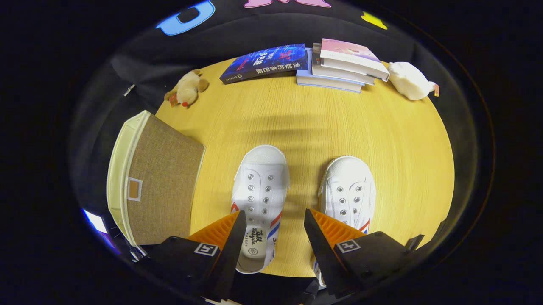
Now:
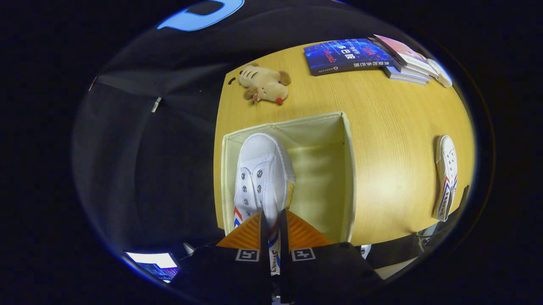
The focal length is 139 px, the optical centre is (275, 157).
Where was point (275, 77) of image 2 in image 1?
[194, 84]
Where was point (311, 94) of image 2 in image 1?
[210, 100]
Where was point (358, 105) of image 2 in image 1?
[236, 112]
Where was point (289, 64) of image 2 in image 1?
[219, 72]
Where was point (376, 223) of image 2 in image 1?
hidden
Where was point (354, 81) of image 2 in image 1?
[252, 88]
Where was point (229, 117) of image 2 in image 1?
[162, 113]
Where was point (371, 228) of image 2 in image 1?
hidden
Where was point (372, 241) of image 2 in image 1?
hidden
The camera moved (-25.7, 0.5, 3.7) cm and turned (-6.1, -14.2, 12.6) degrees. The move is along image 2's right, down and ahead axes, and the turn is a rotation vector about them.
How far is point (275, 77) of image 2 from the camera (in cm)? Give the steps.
Same point in image 1: (194, 84)
Lens distortion: too large to triangulate
Depth ~ 36.2 cm
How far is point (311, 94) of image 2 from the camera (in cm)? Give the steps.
Same point in image 1: (210, 100)
Lens distortion: too large to triangulate
Depth ~ 35.1 cm
